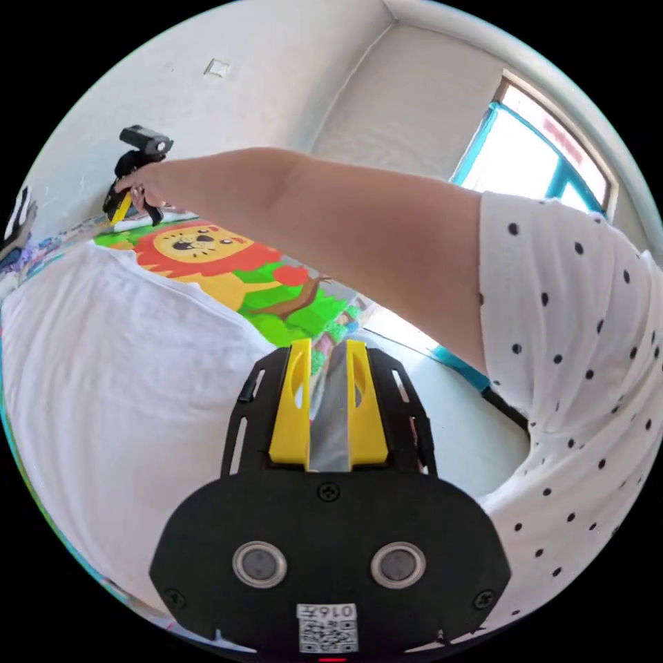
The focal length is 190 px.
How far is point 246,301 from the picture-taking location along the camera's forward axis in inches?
12.56

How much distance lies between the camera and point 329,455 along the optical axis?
0.268 m

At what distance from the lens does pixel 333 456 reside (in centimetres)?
26.7

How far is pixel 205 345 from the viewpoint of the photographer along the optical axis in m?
0.206
